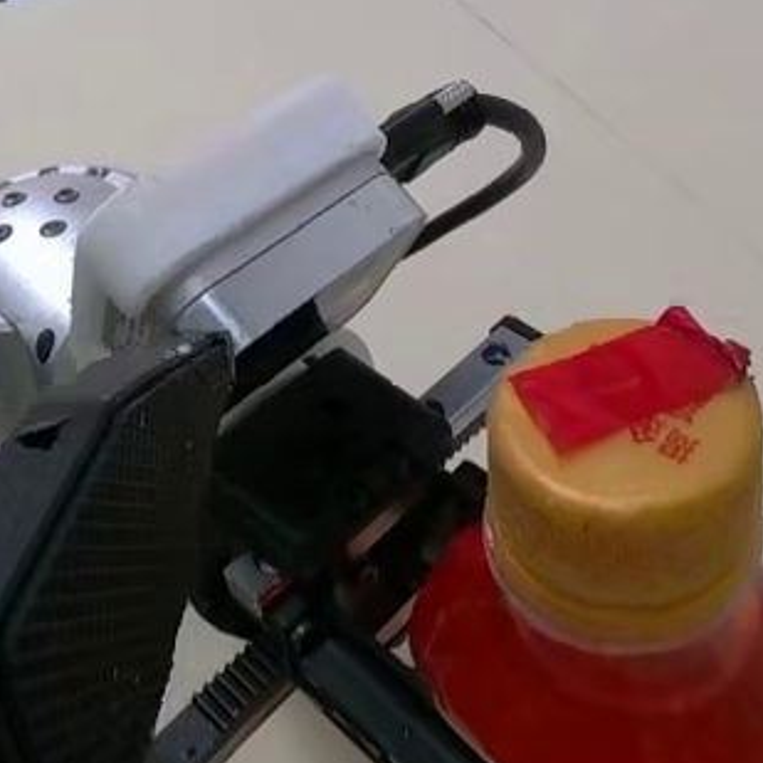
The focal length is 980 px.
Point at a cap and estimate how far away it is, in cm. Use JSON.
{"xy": [623, 537], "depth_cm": 8.8}
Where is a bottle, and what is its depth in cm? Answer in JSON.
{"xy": [606, 635], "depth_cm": 9.7}
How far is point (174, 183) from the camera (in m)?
0.129
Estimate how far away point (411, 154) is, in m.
0.171
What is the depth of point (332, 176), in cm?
14.1
